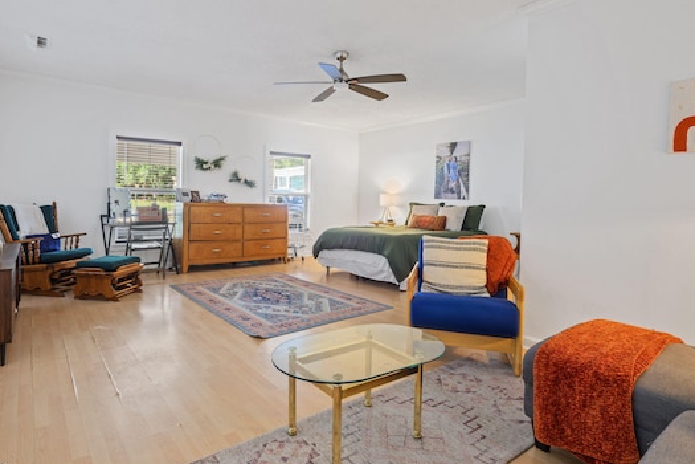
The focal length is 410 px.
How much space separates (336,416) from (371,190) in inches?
256

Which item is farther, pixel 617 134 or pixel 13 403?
pixel 617 134

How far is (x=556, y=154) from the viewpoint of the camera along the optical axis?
9.80 feet

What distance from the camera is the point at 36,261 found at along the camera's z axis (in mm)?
3967

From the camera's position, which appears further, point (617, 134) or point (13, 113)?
point (13, 113)

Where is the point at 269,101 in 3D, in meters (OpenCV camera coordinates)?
(-1.14, -1.89, 5.75)

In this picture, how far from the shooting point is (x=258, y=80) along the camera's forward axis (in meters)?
4.74

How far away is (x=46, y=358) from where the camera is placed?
256 centimetres

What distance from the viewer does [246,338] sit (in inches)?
121

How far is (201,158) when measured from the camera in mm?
6040

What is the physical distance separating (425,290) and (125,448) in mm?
2184

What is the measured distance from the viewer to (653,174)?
2.60m

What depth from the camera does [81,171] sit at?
499 centimetres

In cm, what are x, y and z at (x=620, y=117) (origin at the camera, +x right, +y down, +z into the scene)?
(173, -74, 271)

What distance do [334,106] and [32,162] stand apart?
13.1 ft

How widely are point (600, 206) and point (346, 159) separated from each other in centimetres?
552

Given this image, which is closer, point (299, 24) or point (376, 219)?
point (299, 24)

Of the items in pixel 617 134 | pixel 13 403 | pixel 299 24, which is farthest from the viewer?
pixel 299 24

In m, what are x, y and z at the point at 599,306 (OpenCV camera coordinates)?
(1.64, 0.48, 2.84)

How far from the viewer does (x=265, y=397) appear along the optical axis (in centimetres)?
223

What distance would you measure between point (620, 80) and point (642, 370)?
192 cm

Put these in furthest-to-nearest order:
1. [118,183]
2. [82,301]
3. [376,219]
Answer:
[376,219], [118,183], [82,301]

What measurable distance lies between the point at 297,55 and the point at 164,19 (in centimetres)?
126
